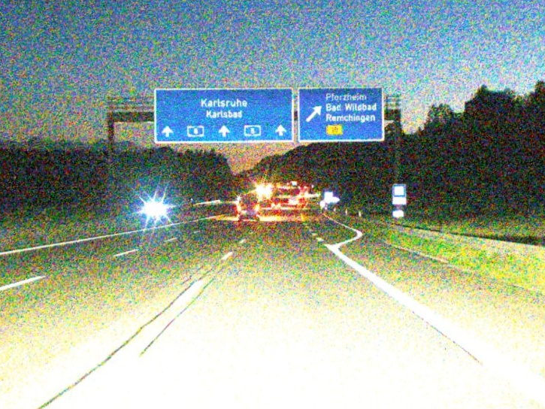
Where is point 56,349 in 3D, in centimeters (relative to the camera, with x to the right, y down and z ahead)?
(-224, 143, 1262)

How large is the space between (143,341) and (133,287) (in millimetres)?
9147

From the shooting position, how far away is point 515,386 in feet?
34.3

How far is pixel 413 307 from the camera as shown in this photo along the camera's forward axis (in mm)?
18427

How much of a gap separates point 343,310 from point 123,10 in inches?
2531

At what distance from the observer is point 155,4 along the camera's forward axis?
79961mm

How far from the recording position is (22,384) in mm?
10240

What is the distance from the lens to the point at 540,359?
12.2 m

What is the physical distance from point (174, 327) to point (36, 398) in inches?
226

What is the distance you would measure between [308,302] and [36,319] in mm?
4920

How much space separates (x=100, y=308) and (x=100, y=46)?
64172mm

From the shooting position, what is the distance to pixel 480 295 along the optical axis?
70.6ft

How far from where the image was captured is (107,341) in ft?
43.9

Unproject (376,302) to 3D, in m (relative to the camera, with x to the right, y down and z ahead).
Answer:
(1.66, 1.49, 19.25)

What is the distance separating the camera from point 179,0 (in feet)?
263

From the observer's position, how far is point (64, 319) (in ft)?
52.2

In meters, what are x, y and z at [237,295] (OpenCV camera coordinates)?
(-0.58, 1.46, 20.64)

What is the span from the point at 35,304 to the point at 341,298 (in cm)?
508
